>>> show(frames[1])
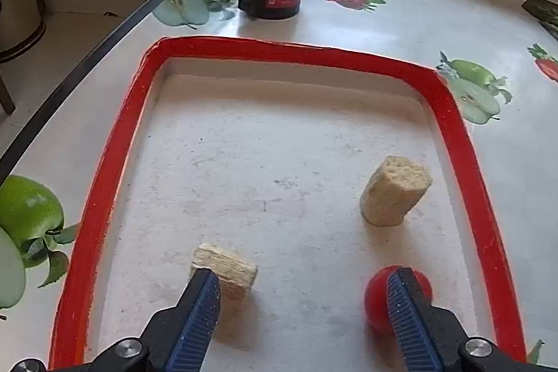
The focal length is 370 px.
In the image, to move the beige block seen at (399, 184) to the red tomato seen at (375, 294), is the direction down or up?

Down

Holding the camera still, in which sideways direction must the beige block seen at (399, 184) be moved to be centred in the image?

Left

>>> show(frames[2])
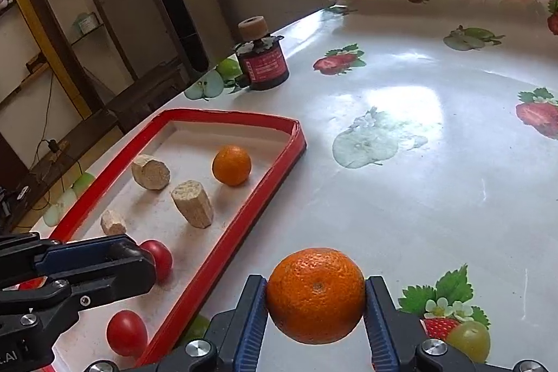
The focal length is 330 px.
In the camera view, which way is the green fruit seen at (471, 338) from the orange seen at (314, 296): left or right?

Right

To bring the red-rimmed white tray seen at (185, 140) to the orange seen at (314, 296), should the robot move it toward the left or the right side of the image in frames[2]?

Right

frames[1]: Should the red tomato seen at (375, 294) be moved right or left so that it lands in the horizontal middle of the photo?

Left

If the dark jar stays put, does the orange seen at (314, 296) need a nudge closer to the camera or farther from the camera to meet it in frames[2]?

Farther

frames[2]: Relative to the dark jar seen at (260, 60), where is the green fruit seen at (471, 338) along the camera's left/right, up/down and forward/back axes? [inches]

5.7in right, 9.5in down, 9.2in back

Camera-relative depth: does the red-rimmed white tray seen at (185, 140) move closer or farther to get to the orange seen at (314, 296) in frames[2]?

Closer

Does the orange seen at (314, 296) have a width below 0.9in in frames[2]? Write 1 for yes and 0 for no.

0

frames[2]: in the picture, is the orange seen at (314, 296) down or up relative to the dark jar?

Down

